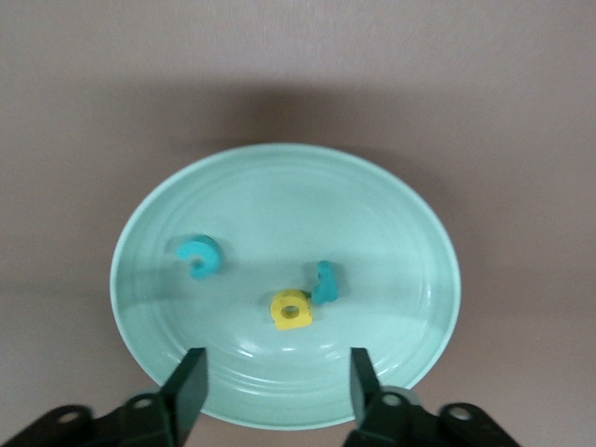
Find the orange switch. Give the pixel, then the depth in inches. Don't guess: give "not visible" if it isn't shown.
not visible
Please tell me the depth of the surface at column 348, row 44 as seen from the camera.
6.8 inches
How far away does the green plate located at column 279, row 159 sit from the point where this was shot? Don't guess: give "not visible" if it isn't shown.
7.2 inches
